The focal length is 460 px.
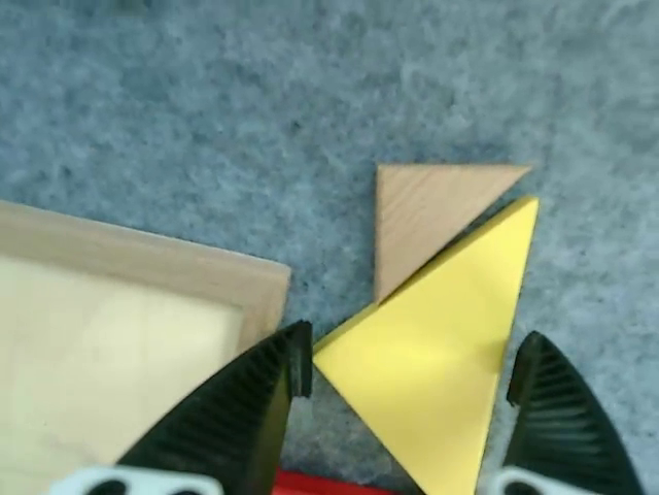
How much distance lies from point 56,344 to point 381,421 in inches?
3.65

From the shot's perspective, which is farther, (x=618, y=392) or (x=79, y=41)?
(x=618, y=392)

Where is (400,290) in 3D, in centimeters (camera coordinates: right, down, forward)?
(1.5, 1.1, 12.0)

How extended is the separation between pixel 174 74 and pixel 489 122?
78 mm

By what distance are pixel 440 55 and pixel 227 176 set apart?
0.198 feet

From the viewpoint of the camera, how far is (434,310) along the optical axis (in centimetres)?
11.9

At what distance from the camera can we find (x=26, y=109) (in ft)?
0.38

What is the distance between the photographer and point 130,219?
123mm

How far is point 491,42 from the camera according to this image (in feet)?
0.36

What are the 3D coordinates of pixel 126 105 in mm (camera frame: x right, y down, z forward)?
(-53, -35, 115)

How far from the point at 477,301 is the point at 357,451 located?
0.06m

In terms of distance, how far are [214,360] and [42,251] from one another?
0.05 meters

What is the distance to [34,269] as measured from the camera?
0.12 m

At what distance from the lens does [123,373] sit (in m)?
0.13

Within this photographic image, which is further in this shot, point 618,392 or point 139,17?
point 618,392

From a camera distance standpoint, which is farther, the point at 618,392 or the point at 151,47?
the point at 618,392

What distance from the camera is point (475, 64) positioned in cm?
11.1

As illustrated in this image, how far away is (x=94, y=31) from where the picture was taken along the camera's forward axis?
111 millimetres

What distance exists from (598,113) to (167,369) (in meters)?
0.13

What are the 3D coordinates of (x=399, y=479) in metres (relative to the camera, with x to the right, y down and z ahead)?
(0.018, 0.072, 0.145)

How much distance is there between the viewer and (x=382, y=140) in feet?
0.38
